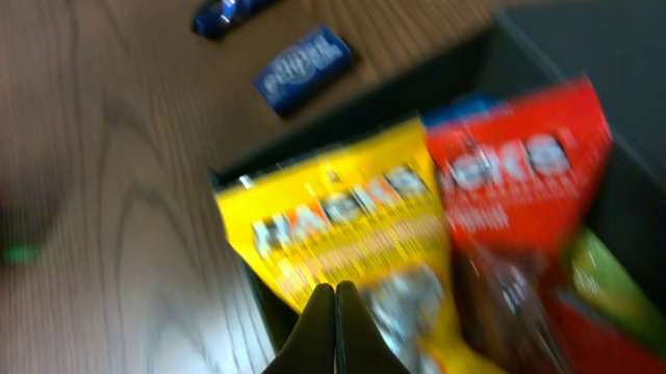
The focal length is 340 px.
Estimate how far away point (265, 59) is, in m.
0.312
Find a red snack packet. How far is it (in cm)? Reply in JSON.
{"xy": [521, 159], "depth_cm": 16.1}
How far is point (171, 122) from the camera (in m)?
0.315
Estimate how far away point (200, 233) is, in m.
0.273
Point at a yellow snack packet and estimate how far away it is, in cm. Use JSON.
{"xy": [336, 219], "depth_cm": 16.1}
